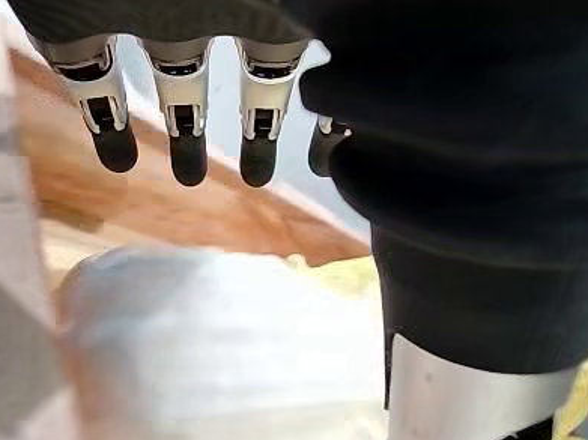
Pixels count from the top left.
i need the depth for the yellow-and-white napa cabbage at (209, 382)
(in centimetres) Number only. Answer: 13.0
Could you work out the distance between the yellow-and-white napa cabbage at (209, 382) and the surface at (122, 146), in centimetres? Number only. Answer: 8.7
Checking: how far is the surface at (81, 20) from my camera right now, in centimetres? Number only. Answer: 9.8
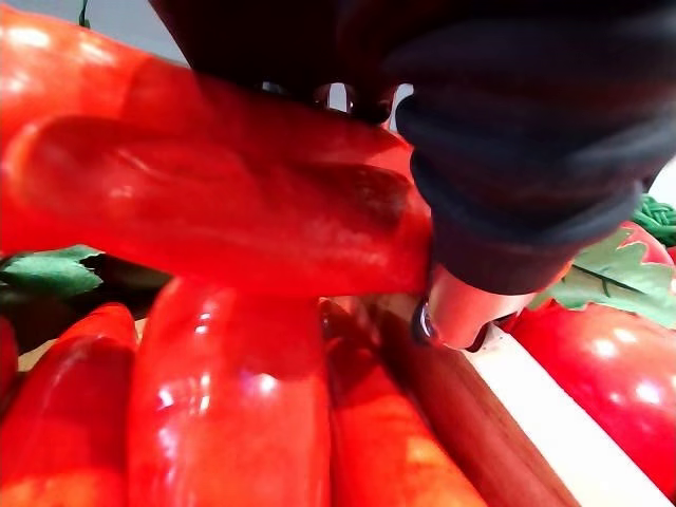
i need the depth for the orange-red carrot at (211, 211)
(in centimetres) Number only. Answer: 8.2
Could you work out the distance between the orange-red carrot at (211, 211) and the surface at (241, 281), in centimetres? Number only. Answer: 2.1
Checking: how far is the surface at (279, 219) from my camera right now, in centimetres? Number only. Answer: 8.6
